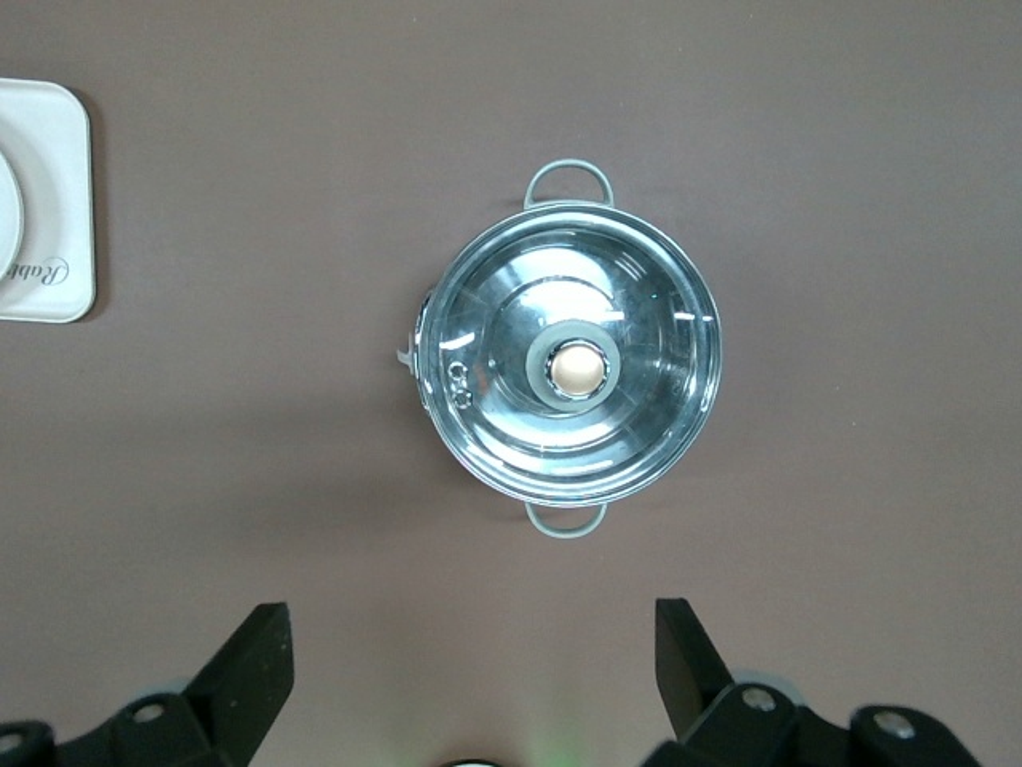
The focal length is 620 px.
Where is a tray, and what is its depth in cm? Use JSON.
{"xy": [48, 280], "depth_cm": 59.0}
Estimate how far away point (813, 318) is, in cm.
61.7
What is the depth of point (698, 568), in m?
0.655
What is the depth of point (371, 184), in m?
0.589
